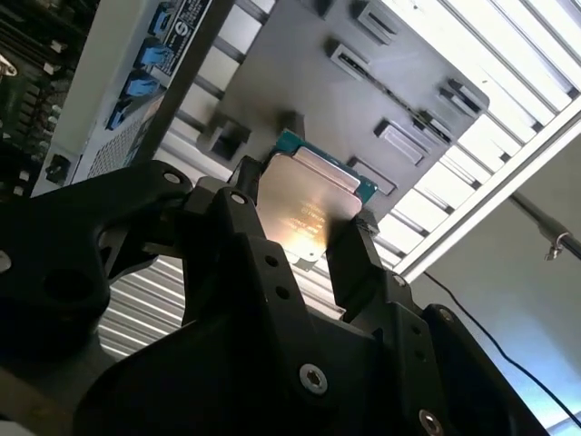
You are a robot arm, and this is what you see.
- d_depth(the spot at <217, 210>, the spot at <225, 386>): 1.5 inches
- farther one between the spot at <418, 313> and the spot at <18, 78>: the spot at <18, 78>
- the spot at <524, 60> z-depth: 13.2 inches
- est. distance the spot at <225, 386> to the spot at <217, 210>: 2.0 inches
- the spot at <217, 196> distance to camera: 4.3 inches
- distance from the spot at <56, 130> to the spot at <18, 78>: 7.5 inches
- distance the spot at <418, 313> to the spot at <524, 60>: 13.4 inches
